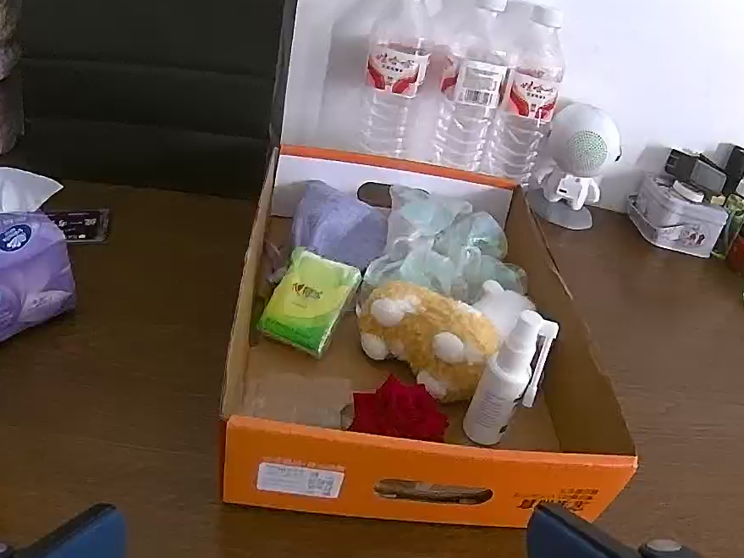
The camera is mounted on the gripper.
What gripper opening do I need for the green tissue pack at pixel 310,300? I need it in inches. 2.0 inches
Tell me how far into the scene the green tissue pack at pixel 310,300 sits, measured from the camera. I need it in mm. 437 millimeters
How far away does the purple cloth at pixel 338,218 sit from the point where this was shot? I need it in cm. 50.9 centimeters
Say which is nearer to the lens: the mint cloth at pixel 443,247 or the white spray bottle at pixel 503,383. the white spray bottle
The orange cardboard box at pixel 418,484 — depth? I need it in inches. 12.9 inches
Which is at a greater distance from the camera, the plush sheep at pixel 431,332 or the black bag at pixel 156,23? the black bag
